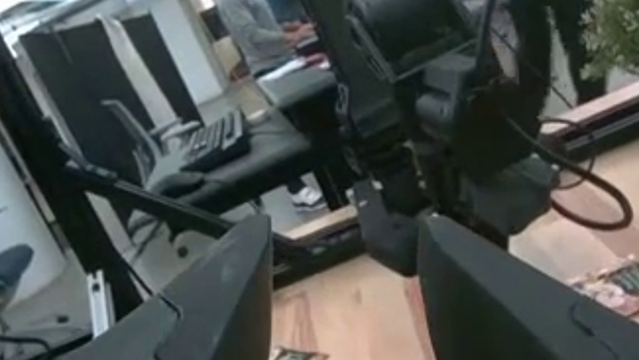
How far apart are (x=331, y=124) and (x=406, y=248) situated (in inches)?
25.62

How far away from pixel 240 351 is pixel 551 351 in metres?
0.03

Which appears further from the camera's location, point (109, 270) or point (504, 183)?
point (109, 270)

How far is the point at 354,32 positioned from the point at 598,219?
0.29m

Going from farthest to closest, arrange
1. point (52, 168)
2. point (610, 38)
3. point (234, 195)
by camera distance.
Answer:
point (234, 195)
point (52, 168)
point (610, 38)

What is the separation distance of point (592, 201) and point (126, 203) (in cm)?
49.4

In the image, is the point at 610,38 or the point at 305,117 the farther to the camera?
the point at 305,117

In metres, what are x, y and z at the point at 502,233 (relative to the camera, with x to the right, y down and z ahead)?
(0.140, 0.040, 0.507)

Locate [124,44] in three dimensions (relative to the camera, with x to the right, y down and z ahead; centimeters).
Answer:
(-128.8, -89.5, 410.3)

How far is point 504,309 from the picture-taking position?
0.08 meters

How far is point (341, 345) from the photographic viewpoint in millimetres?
591

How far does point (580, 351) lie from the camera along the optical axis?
65mm

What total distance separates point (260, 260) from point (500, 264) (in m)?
0.03

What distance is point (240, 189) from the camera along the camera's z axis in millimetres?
1097

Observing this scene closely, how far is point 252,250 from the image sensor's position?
0.09 meters

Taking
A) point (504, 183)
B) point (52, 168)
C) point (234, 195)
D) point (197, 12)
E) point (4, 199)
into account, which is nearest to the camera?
point (504, 183)

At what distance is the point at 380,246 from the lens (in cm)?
53.3

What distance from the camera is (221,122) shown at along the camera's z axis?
4.852 ft

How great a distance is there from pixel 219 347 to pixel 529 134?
40.8 cm

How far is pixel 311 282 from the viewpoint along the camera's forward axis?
0.74 metres

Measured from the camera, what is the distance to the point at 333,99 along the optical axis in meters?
1.14

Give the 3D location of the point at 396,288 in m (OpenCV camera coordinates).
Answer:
(0.074, 0.105, 0.643)

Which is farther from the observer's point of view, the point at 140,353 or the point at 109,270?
the point at 109,270
